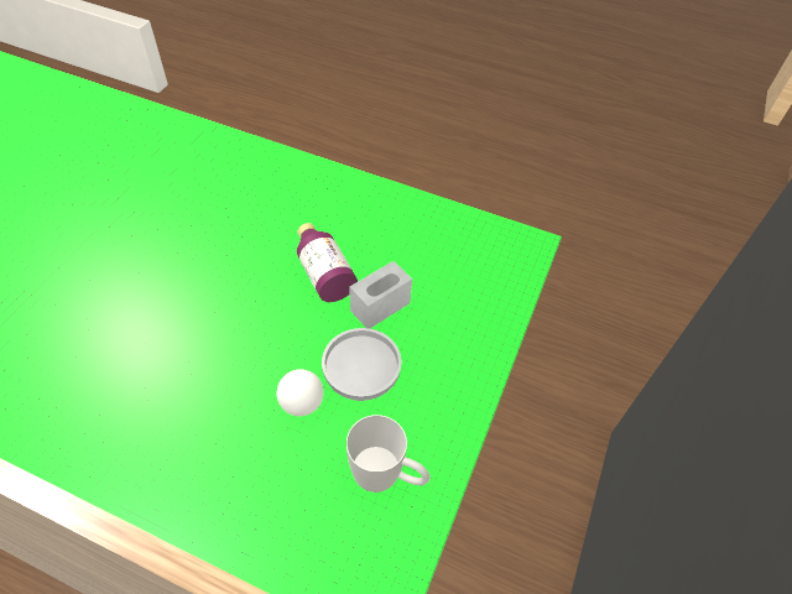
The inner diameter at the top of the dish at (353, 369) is 11.1 centimeters.
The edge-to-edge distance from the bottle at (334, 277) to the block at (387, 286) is 2.1 centimeters.
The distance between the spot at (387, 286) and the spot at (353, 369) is 15.1 centimeters.
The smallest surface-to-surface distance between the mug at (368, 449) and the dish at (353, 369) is 7.1 centimeters.
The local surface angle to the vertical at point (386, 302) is 1 deg.
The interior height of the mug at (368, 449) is 8.5 centimeters.
